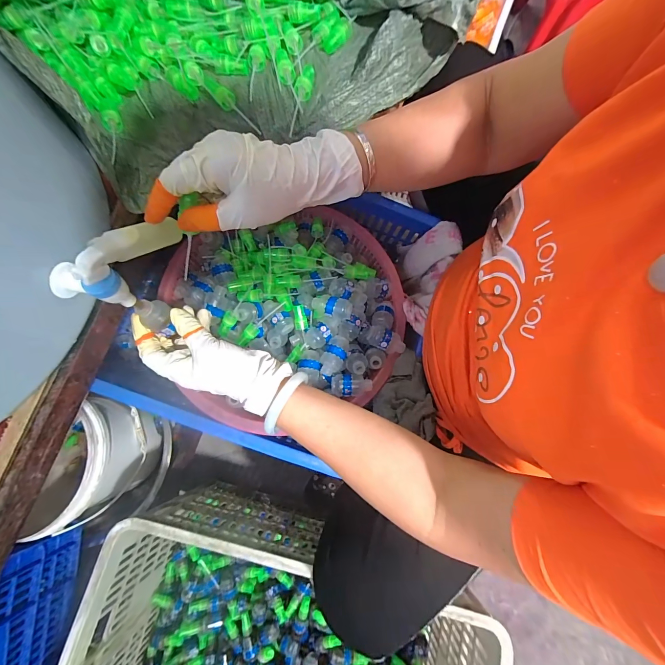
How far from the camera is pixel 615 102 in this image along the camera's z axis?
7.48 inches

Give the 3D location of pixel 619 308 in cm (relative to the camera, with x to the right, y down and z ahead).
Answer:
(16.2, -1.4, 17.9)

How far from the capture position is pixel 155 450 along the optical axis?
2.641 feet

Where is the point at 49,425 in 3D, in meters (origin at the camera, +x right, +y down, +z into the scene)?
(-0.297, 0.097, 0.333)

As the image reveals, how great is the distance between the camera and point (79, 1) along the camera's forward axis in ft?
1.13

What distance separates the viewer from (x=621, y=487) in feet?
0.52

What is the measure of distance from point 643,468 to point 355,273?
1.224 ft

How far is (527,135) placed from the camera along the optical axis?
30.4 centimetres

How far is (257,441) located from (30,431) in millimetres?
235

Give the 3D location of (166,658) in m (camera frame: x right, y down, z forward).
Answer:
(-0.342, 0.674, 0.655)

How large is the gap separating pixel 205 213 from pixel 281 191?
0.216ft

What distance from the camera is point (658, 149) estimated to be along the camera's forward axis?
0.550 ft

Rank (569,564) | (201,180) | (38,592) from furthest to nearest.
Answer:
(38,592)
(201,180)
(569,564)

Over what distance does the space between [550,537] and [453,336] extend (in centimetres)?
21.8

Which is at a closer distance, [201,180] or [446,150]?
[201,180]

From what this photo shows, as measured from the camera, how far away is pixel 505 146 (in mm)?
317

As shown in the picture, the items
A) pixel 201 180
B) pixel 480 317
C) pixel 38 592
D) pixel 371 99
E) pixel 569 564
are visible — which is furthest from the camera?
pixel 38 592

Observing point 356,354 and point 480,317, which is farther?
point 356,354

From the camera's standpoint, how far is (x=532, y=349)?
0.732 ft

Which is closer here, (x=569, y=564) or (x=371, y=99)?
(x=569, y=564)

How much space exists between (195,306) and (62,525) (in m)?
0.50

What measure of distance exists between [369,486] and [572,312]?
0.711 feet

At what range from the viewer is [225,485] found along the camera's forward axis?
0.80 m
